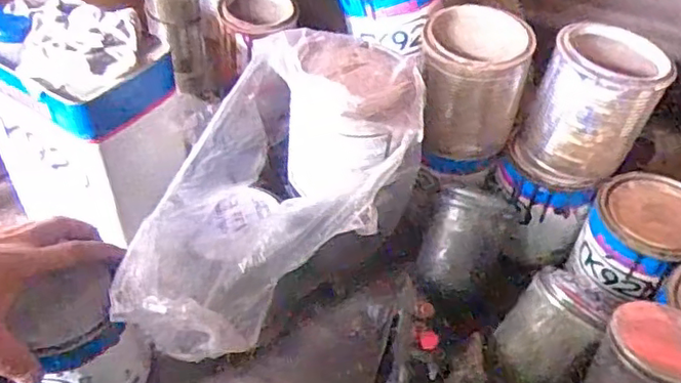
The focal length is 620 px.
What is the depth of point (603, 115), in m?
0.530
